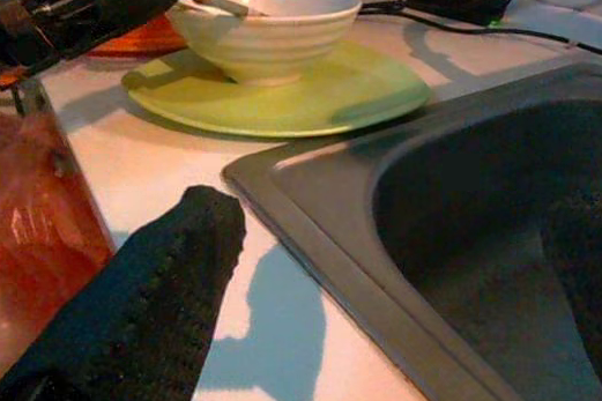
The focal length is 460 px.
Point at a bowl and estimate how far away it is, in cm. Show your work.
Location: (264, 23)
Endpoints: (170, 21), (341, 38)
Apparent span = √((341 − 170)² + (38 − 21)²) = 172 px
Real span ≈ 11.9 cm
Distance = focal length × real span ÷ apparent span = 460 × 11.9 ÷ 172 = 31.8 cm
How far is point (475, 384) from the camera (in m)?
0.164
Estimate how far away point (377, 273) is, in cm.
21.0
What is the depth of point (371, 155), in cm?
30.3
